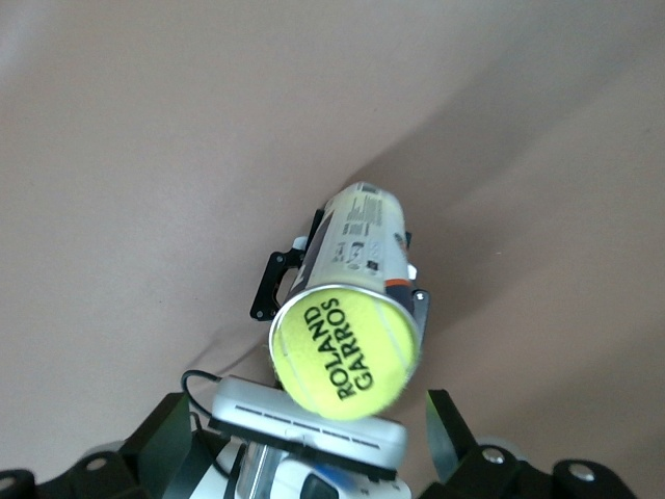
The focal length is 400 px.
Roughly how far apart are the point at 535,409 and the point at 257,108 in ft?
1.511

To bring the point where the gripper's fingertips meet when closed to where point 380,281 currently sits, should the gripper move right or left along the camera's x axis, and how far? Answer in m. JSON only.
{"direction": "right", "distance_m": 0.034}

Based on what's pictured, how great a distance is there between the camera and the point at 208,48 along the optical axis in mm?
343

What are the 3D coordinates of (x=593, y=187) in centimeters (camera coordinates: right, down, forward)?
(23.8, -5.8, 36.6)

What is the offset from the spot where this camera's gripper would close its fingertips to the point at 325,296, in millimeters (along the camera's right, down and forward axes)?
(6, -38, 28)

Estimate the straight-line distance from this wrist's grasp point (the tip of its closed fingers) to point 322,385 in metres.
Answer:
0.029

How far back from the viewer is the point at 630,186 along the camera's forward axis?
14.31 inches

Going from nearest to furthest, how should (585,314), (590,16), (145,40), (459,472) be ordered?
(459,472), (590,16), (145,40), (585,314)

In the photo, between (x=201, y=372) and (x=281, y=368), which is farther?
(x=201, y=372)

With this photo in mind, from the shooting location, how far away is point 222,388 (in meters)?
0.248

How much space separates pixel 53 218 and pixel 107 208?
0.212 ft

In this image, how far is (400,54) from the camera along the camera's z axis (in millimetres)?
334

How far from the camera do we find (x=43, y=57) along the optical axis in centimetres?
35.6

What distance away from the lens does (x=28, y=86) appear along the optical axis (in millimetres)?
367

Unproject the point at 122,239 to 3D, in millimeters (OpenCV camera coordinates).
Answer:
(-226, -12, 426)

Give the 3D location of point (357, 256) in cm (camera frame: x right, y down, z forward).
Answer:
(1.3, 0.3, 22.3)

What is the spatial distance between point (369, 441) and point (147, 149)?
326 millimetres

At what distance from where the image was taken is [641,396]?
0.459m

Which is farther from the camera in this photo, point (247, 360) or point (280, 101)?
point (247, 360)

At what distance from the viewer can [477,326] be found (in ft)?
1.434

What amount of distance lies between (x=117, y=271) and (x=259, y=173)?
203 millimetres

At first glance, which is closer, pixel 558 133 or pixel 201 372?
pixel 558 133

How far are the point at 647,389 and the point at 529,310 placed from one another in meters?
0.180

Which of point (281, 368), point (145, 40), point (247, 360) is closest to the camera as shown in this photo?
point (281, 368)

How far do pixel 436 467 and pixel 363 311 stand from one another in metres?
0.074

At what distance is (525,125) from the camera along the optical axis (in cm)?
34.9

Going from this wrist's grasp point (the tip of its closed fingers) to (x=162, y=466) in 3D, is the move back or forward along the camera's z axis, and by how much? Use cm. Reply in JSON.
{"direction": "back", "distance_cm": 3.9}
